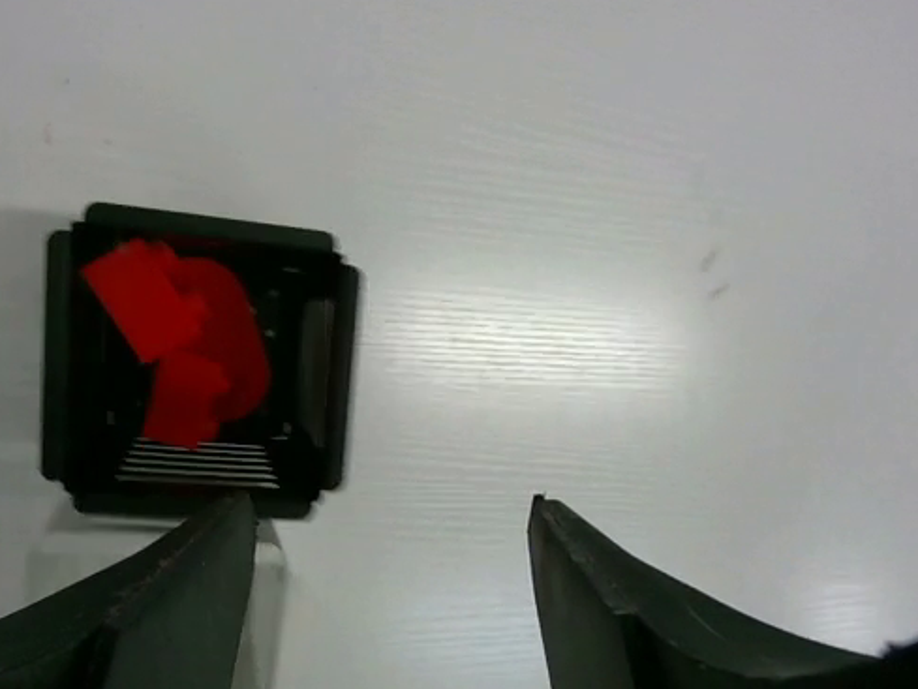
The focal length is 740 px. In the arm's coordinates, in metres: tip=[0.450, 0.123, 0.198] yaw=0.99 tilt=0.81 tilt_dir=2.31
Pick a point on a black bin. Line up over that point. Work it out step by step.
Black bin: pixel (284, 455)
Spot straight below the gripper: (333, 459)
Error right in the image ≈ -0.011 m
Error up in the image ≈ -0.005 m
Image right, in the arm's axes = (cos(yaw), sin(yaw)) = (cos(0.99), sin(0.99)) = (0.549, 0.836)
Image up, in the arm's axes = (-sin(yaw), cos(yaw)) = (-0.836, 0.549)
Move = error right * image right + error up * image up = -0.011 * (0.549, 0.836) + (-0.005) * (-0.836, 0.549) = (-0.002, -0.012) m
Target = tip + move = (0.450, 0.123) + (-0.002, -0.012) = (0.448, 0.111) m
Distance to move = sqrt((-0.002)^2 + (-0.012)^2) = 0.012 m
Lined up to begin with (within 0.02 m)? 0.012 < 0.02, so yes
